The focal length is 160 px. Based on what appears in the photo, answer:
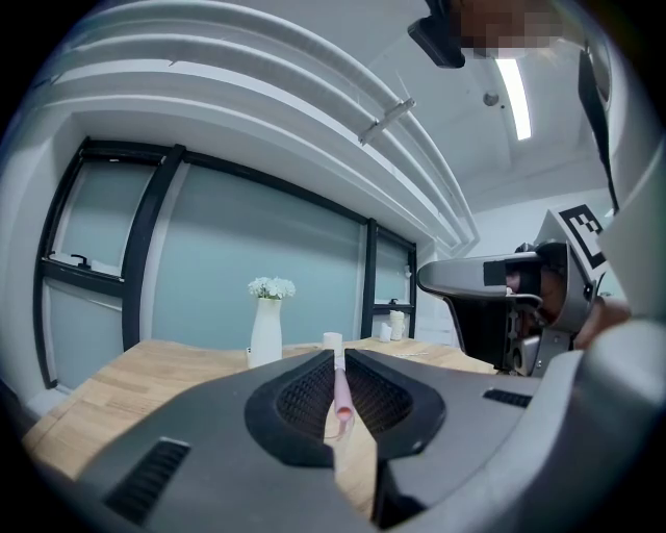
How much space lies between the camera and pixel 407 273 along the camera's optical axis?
1.91 m

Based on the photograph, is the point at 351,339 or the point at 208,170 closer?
the point at 208,170

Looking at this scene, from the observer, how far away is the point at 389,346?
776 mm

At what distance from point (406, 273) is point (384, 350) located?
4.670ft

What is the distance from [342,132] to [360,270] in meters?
1.10

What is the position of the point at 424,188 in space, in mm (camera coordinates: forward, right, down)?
(1203, 796, -709)

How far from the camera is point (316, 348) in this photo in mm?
684

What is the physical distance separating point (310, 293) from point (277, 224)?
546mm

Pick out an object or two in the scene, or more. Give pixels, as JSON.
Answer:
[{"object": "thin pink straw", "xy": [340, 389]}]

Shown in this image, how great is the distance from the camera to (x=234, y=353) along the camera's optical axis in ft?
1.62

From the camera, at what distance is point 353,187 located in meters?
1.06

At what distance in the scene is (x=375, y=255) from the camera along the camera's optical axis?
1.45 meters

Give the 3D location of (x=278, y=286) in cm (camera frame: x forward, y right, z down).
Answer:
(39.4, -14.7, 4.8)

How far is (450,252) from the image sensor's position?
2.33 metres

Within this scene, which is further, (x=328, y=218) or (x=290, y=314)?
(x=328, y=218)

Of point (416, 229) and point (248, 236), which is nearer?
point (248, 236)

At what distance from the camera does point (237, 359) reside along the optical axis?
0.45 m

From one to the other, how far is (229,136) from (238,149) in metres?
0.10
